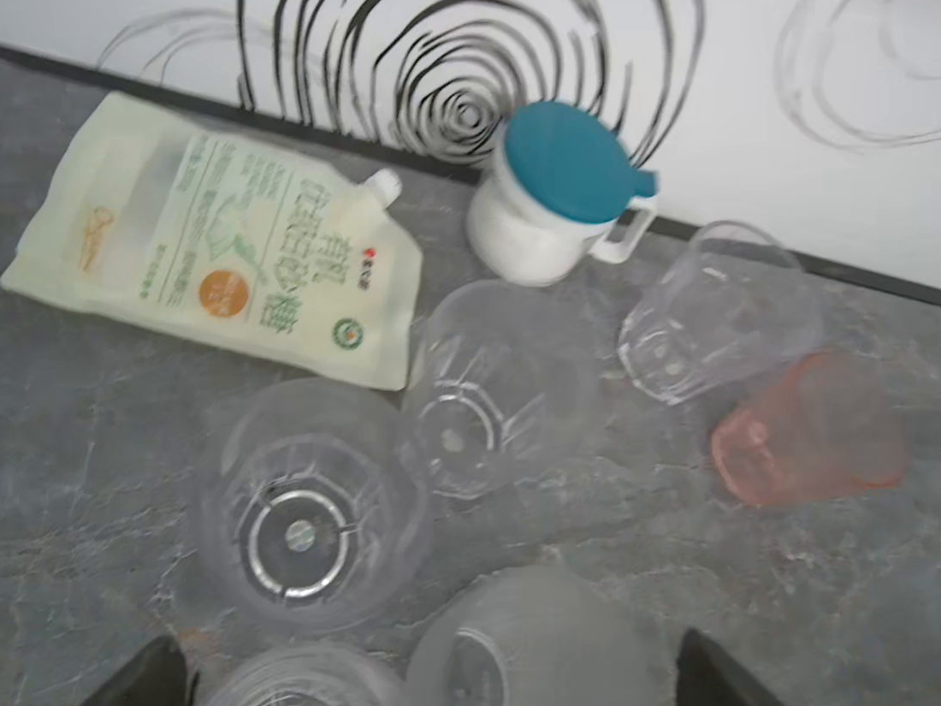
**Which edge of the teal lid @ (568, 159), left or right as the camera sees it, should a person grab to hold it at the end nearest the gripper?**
left

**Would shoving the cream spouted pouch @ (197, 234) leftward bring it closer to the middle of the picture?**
no

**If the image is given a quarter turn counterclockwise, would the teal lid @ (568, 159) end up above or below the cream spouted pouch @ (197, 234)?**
above

